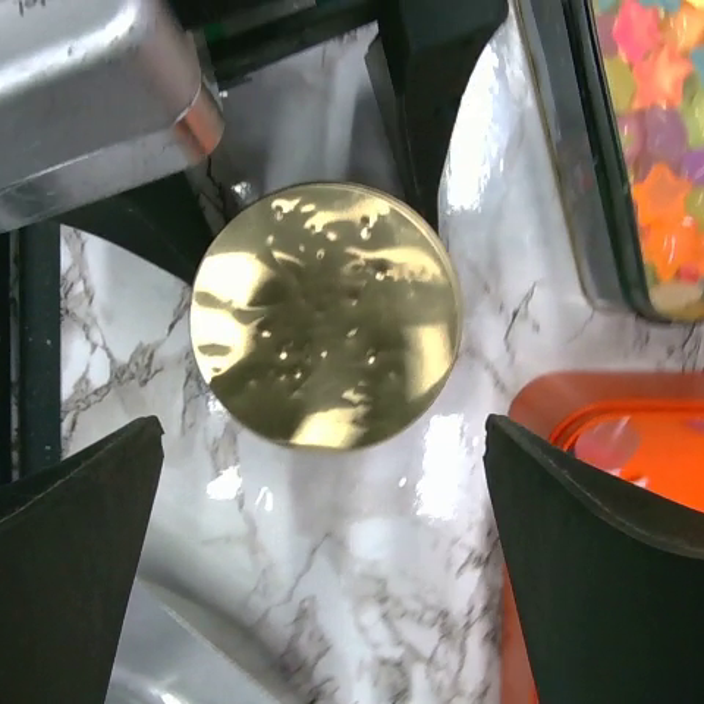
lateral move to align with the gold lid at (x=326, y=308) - 0.1 centimeters to the right
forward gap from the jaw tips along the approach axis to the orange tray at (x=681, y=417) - 1.9 centimeters
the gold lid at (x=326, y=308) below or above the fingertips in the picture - above
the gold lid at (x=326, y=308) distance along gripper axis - 3.9 centimeters
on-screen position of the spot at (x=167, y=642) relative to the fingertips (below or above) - below
